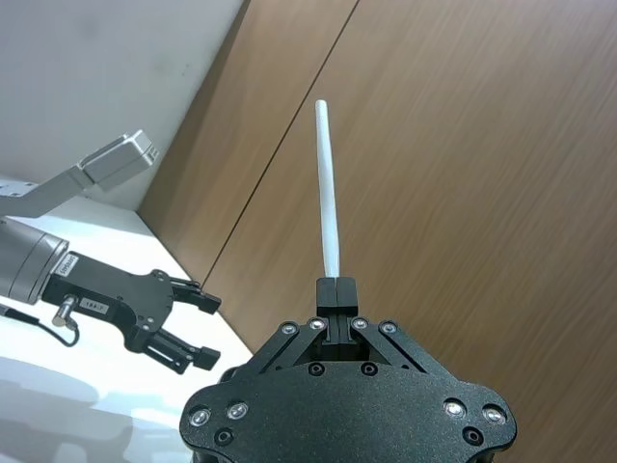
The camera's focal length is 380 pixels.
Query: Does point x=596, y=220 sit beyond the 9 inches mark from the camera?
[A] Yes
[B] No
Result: [A] Yes
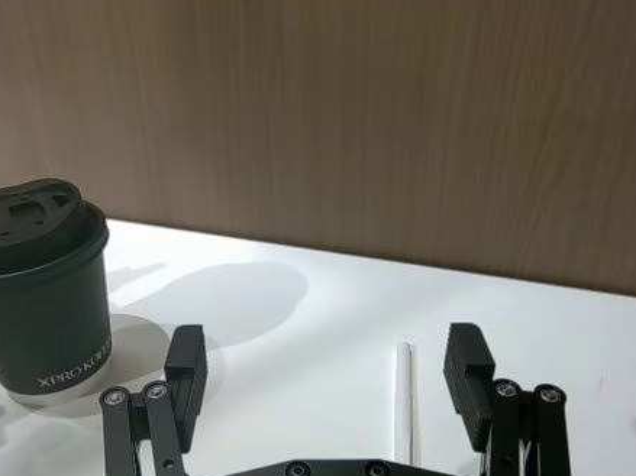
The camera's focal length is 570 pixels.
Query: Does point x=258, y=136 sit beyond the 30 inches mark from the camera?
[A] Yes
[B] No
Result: [B] No
